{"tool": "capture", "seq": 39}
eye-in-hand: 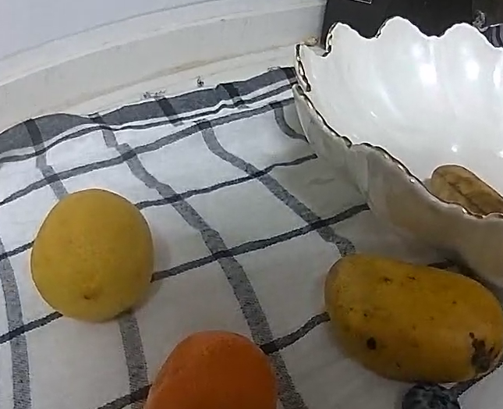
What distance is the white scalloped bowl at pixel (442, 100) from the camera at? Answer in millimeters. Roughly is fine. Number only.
343

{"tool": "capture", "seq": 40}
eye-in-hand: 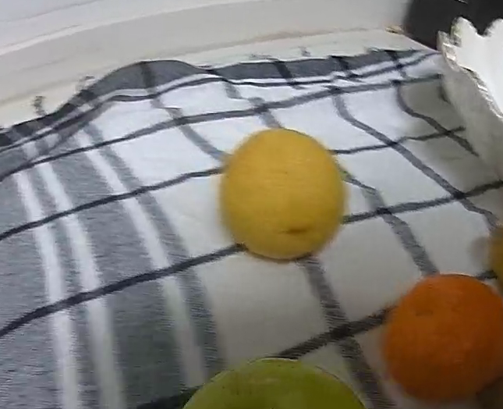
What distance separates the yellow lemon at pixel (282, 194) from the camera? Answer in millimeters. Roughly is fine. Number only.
187

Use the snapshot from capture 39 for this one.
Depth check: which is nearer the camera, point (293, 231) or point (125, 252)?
point (125, 252)

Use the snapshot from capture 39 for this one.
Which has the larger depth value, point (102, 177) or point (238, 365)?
point (102, 177)

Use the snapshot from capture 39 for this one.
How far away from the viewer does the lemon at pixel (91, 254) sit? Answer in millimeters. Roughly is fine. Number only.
181

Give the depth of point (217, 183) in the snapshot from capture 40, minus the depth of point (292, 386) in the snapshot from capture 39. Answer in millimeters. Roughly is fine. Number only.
89

